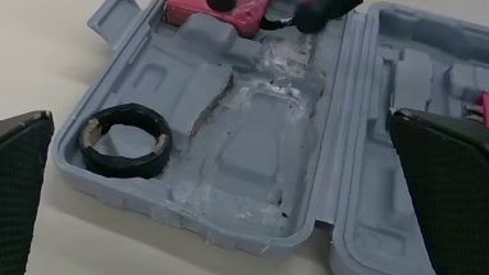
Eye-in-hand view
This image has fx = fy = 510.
Prompt: In this gripper camera view, is the tape roll too wide to fit between fingers that open to 0.08 metres?
Response: No

Prompt: Which side is the tape roll on compared to the tape measure in the image, right or left?
Response: Left

Prompt: Down or up in the picture: which way must the tape roll go to end up at the tape measure?
Response: Up

